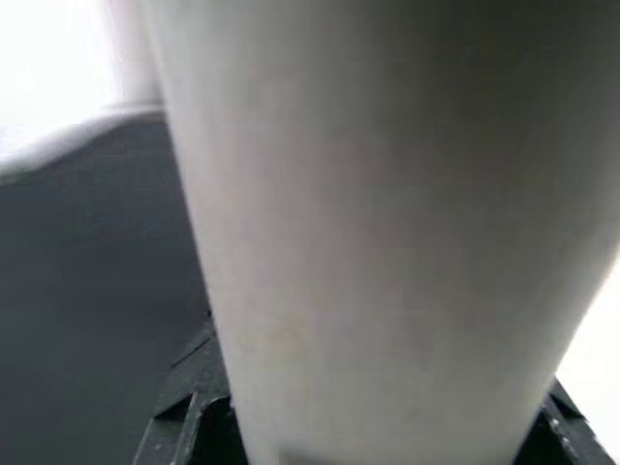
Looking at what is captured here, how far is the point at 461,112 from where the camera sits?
0.128 feet

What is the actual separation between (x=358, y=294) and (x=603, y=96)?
33 mm

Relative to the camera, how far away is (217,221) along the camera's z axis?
5.3 cm

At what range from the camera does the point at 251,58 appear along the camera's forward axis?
40 mm

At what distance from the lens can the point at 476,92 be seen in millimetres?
38

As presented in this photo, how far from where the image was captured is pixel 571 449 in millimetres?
60

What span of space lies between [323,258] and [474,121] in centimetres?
2.3

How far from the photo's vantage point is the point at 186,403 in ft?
0.202

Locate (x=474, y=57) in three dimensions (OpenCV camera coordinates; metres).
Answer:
(0.015, -0.016, 0.037)

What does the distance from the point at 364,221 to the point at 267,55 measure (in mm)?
21

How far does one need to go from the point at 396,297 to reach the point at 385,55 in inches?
1.11

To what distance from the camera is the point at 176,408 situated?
0.061 meters

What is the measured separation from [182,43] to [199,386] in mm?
50

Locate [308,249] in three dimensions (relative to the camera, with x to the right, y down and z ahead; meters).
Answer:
(0.000, 0.003, 0.048)

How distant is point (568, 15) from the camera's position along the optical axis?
0.114 ft

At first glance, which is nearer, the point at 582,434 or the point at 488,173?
the point at 488,173

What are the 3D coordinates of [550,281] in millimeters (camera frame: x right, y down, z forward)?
(30, 7, 49)

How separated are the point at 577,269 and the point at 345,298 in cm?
3.0

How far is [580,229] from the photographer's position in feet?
0.154

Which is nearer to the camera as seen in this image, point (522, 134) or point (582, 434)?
point (522, 134)
